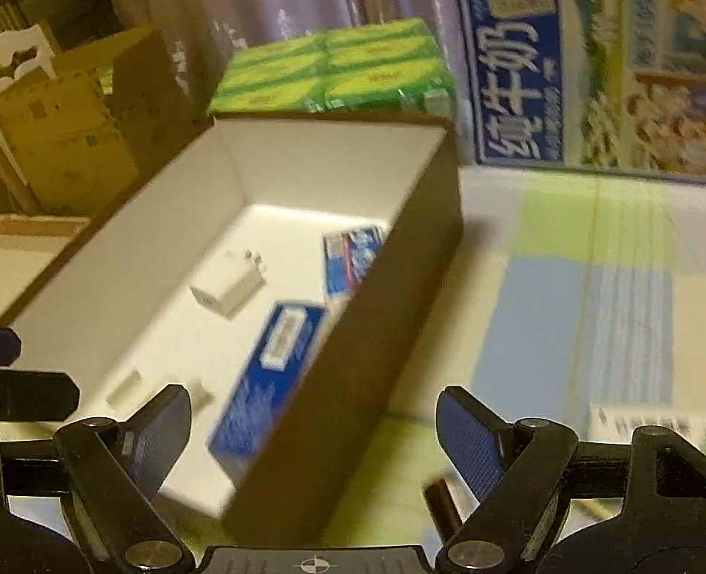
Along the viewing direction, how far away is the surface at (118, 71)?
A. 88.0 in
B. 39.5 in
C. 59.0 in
B
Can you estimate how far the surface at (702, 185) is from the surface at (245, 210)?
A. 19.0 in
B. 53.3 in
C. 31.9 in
A
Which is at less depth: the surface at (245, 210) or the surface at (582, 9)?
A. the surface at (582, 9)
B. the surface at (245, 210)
A
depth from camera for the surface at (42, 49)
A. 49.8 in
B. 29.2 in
A
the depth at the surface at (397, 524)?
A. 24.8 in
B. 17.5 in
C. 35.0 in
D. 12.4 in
D
